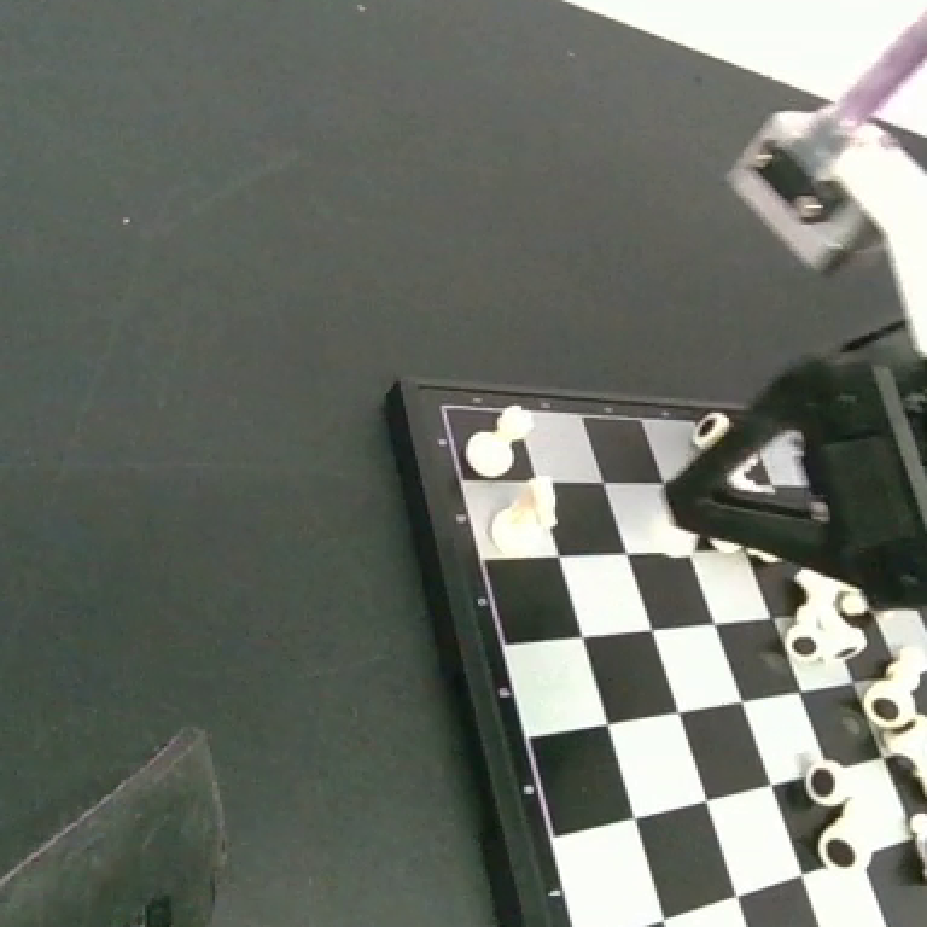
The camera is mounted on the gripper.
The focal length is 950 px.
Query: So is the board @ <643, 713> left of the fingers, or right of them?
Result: Right.
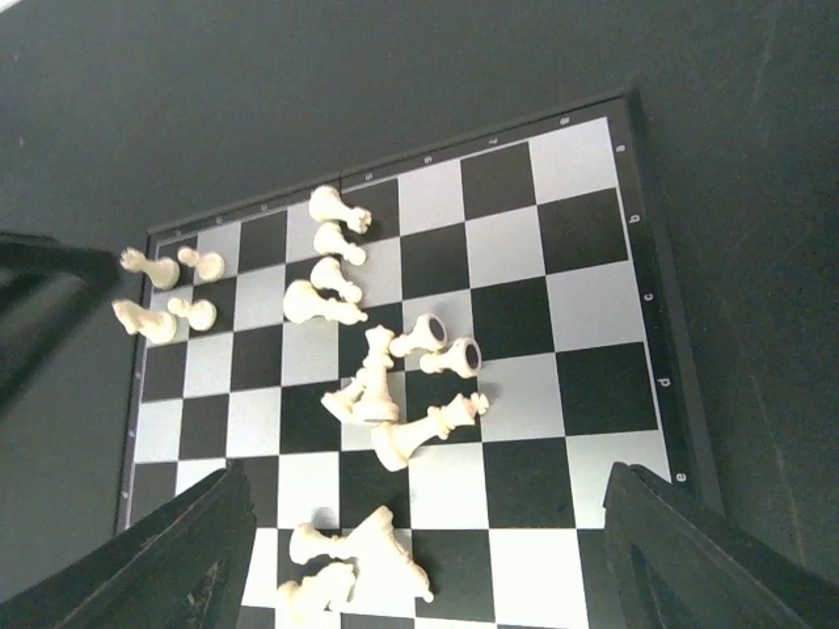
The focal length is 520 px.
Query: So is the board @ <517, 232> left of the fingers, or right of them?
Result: Right.
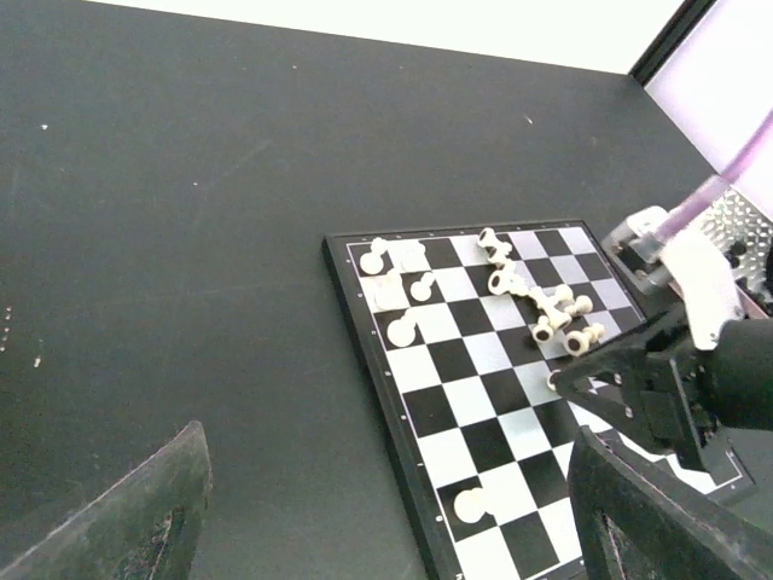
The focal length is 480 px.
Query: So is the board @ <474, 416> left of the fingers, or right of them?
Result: Right.
